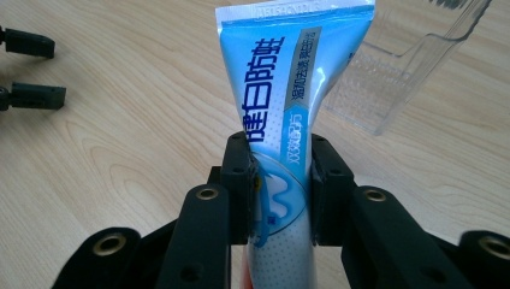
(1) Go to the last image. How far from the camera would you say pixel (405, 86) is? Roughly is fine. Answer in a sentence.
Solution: The distance between the lens and pixel (405, 86) is 16 cm.
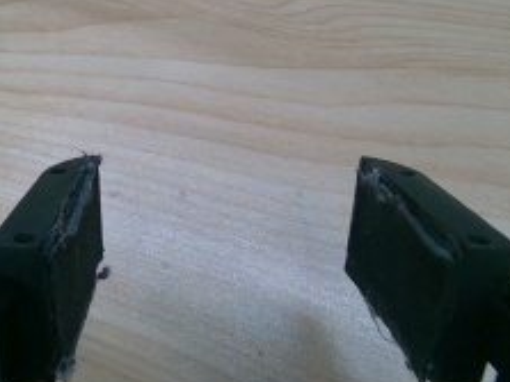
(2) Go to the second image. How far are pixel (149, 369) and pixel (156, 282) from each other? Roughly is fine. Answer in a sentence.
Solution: Taking depth into account, pixel (149, 369) and pixel (156, 282) are 2 cm apart.
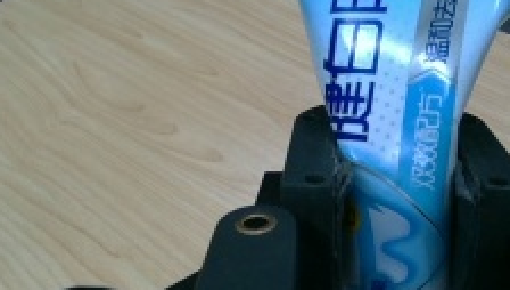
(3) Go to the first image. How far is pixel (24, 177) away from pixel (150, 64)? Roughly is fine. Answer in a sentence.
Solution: Measured point to point, pixel (24, 177) and pixel (150, 64) are 16 cm apart.
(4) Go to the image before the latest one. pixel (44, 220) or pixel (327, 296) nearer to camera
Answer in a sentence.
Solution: In the depth comparison of pixel (44, 220) and pixel (327, 296), the closer one is pixel (44, 220).
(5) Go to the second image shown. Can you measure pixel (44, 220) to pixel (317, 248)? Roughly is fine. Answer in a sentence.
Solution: The vector from pixel (44, 220) to pixel (317, 248) has a length of 8 cm.
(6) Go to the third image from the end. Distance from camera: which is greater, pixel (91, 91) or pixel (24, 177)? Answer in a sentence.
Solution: Of the two, pixel (91, 91) and pixel (24, 177), the farther is pixel (91, 91).
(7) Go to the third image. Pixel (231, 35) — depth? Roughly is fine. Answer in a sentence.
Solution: Relative to the camera, pixel (231, 35) sits at a depth of 46 cm.
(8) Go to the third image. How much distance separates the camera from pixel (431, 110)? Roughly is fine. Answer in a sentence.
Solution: By my estimate, pixel (431, 110) is 8 cm from the camera.
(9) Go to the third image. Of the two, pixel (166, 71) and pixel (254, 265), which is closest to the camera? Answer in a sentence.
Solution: Depth-wise, of pixel (166, 71) and pixel (254, 265), the nearer is pixel (254, 265).
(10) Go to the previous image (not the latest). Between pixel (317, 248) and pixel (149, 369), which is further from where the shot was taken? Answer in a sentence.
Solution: Comparing pixel (149, 369) with pixel (317, 248), the object at greater depth is pixel (317, 248).
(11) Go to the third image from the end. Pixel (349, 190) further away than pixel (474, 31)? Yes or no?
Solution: No
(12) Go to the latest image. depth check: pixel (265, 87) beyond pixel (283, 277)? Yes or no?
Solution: Yes
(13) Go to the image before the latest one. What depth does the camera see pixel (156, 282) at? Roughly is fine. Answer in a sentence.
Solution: Looking through the camera, pixel (156, 282) is about 13 cm away.
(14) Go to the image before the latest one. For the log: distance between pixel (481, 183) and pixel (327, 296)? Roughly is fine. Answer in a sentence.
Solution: The direct distance between pixel (481, 183) and pixel (327, 296) works out to 6 cm.
